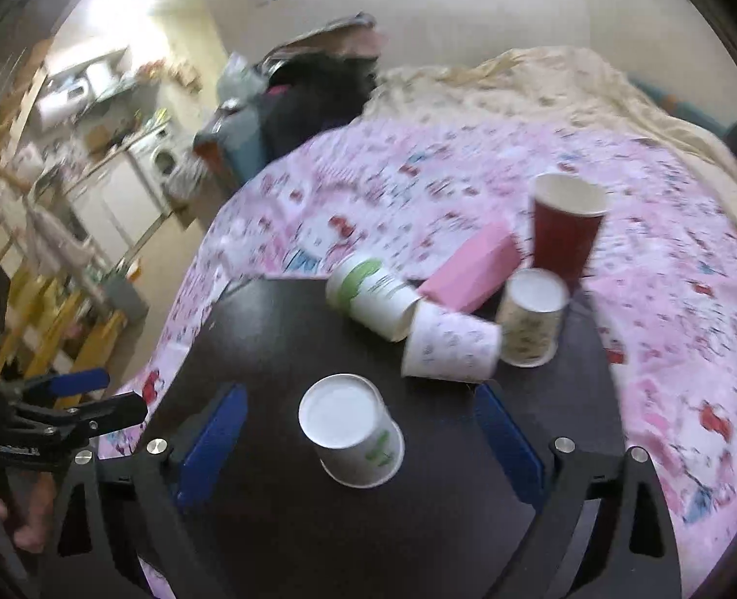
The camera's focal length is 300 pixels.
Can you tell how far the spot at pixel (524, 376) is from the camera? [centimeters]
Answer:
Its depth is about 24.5 centimeters.
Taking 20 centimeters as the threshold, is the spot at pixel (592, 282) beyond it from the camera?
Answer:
yes
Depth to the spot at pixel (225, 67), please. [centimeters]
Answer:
Around 85.1 centimeters.
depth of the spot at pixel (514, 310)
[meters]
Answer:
Estimated at 0.230 meters.
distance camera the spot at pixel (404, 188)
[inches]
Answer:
It's about 20.5 inches away.
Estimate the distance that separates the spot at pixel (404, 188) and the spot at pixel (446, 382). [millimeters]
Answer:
I get 383 millimeters.
